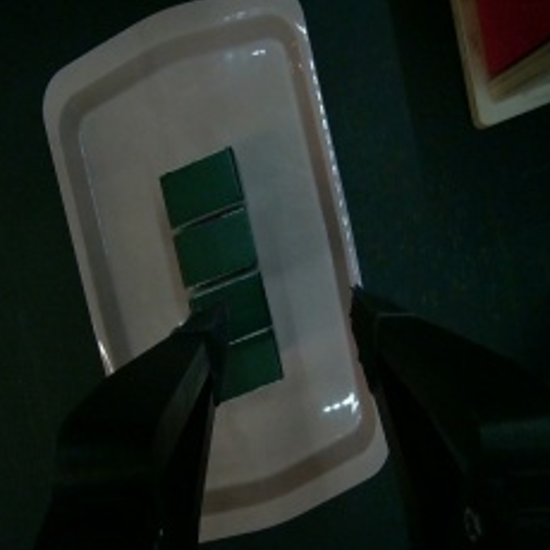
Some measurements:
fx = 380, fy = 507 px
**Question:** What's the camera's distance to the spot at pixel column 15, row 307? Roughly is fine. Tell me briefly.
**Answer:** 217 mm, roughly.

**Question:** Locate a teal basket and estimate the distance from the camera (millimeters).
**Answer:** There isn't a teal basket in this view.

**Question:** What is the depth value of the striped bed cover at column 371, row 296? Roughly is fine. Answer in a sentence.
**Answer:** I can't answer that: there isn't a striped bed cover in the photo.

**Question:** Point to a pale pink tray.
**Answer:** column 108, row 178

